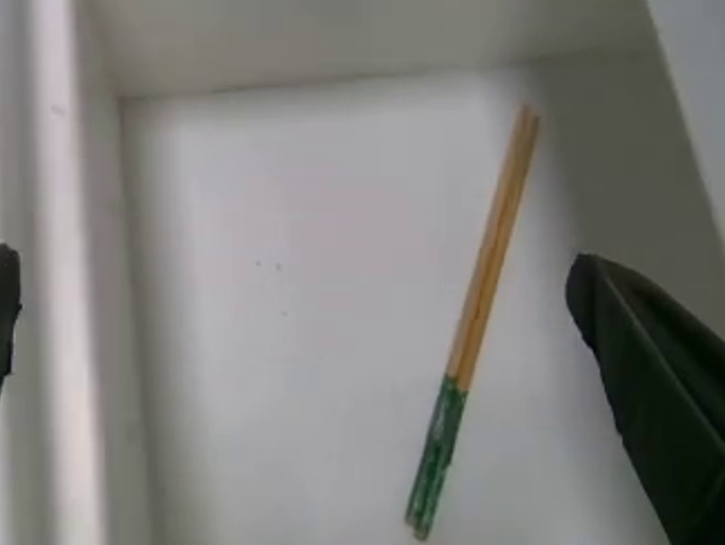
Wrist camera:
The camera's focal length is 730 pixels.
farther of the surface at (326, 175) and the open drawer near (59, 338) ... the surface at (326, 175)
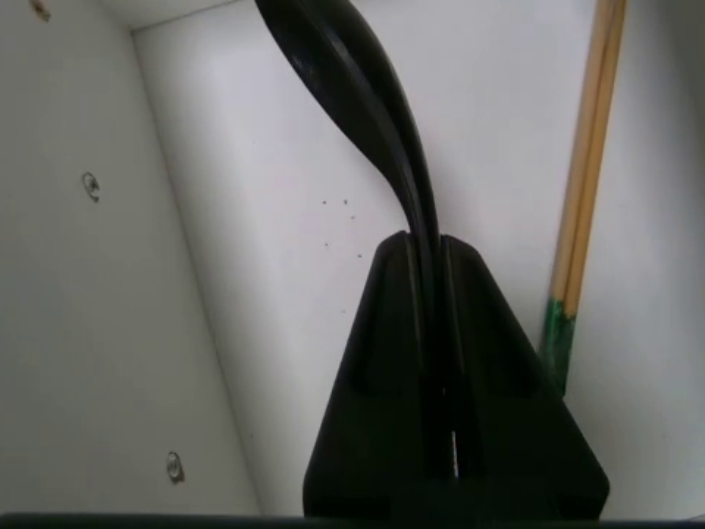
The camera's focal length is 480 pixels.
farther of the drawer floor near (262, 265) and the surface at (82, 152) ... the drawer floor near (262, 265)
